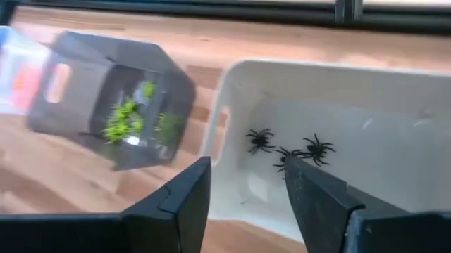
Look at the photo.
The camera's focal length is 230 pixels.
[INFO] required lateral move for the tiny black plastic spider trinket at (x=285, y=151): right
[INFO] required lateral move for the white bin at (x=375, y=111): right
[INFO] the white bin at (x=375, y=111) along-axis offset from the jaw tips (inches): 5
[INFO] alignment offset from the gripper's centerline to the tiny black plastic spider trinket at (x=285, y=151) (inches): right by 2 and down by 2
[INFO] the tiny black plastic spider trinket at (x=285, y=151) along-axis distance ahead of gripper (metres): 0.13
